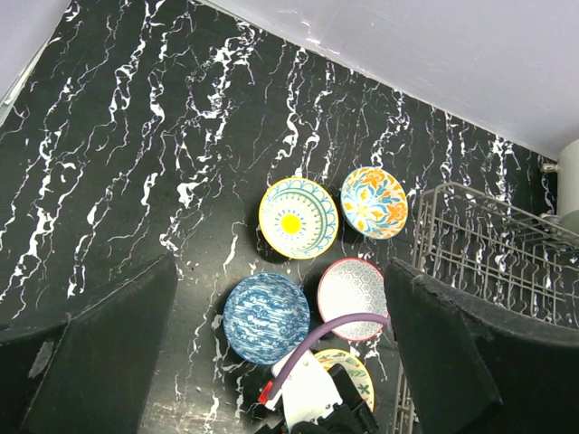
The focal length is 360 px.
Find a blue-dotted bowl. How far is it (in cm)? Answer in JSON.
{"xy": [298, 212], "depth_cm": 56.3}
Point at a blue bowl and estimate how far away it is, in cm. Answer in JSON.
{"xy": [266, 316], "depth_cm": 51.3}
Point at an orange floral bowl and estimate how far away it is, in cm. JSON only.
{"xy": [374, 205], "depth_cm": 61.4}
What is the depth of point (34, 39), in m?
0.51
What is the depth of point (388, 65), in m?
0.68
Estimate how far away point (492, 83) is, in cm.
66.4
